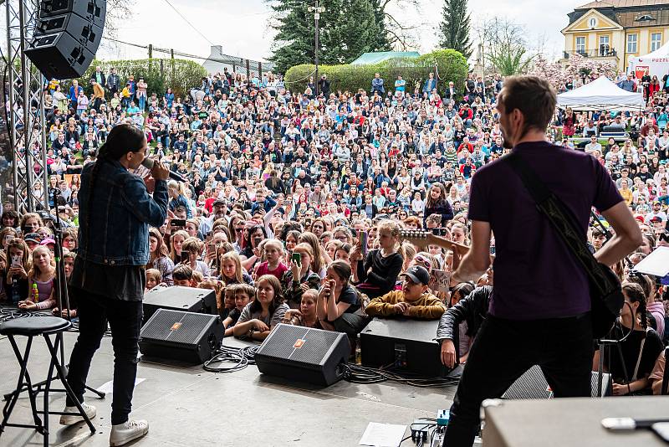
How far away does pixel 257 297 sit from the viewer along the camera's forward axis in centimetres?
512

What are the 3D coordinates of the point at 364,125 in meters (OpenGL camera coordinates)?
(0.89, 2.96, -20.22)

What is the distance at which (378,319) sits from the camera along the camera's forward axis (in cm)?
454

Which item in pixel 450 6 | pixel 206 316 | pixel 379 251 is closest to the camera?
pixel 206 316

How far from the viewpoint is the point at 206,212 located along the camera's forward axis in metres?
12.3

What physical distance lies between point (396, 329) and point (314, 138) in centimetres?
1557

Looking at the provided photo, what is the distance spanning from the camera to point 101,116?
20047 millimetres

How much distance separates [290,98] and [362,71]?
4.07 metres

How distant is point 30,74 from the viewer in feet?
26.2

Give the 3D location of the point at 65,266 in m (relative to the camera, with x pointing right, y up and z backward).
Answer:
(-2.40, -0.38, -5.99)

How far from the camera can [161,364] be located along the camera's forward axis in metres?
4.43

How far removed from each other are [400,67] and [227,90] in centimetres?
672

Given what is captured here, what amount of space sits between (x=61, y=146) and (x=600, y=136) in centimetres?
1464

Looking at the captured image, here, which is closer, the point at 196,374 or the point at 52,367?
the point at 52,367

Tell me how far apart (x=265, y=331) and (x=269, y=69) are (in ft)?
91.8

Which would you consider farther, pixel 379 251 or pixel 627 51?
pixel 627 51

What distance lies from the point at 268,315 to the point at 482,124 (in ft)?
50.3

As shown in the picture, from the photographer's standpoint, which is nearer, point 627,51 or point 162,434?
point 162,434

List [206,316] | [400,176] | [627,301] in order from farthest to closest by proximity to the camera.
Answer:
1. [400,176]
2. [206,316]
3. [627,301]

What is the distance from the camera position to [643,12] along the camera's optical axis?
159 feet

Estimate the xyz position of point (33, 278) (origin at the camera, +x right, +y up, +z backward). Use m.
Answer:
(-2.75, -0.50, -6.14)

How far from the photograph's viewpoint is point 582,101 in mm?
15648

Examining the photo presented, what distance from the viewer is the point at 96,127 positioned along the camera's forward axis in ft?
64.3
